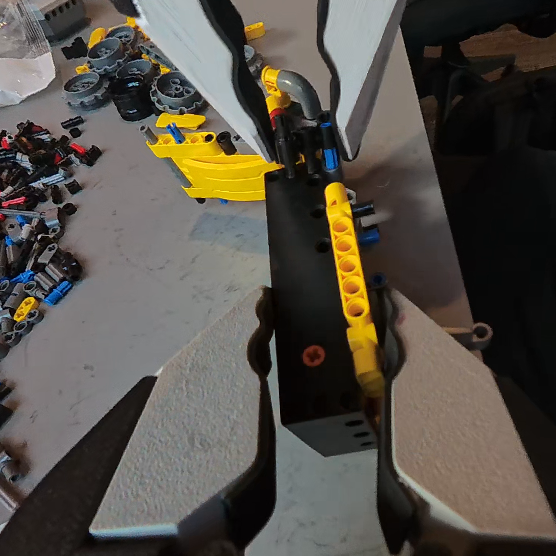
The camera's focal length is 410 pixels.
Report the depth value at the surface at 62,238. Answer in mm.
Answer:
285
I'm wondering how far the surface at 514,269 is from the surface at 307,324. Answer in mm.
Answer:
235
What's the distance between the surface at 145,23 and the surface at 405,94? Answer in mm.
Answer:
227
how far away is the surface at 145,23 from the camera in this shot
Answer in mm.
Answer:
129
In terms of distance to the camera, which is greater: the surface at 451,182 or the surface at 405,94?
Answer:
surface at 451,182
